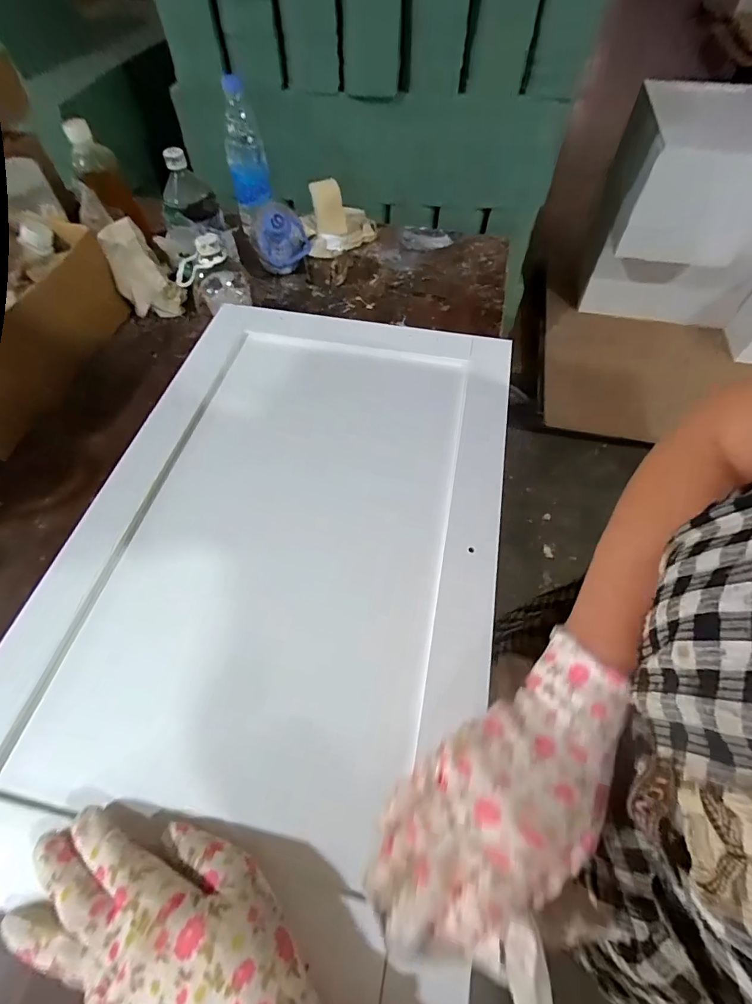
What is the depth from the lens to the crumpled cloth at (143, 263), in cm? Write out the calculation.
Edge pixels: (103, 226), (173, 318)
Physical span parallel to the image plane: about 16.8 cm
Span in the image = sqrt((173 - 103)^2 + (318 - 226)^2) = 116 px
Focal length: about 430 px
Distance = focal length * physical span / span in the image = 430 * 16.8 / 116 = 62.3 cm
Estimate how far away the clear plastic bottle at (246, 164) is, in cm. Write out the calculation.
Edge pixels: (225, 74), (248, 235)
Physical span parallel to the image plane: about 26.8 cm
Span in the image = sqrt((248 - 225)^2 + (235 - 74)^2) = 163 px
Distance = focal length * physical span / span in the image = 430 * 26.8 / 163 = 70.7 cm
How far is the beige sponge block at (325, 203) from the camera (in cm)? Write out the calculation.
Edge pixels: (323, 179), (333, 236)
Physical span parallel to the image plane: about 10.3 cm
Span in the image = sqrt((333 - 323)^2 + (236 - 179)^2) = 58 px
Distance = focal length * physical span / span in the image = 430 * 10.3 / 58 = 76.4 cm
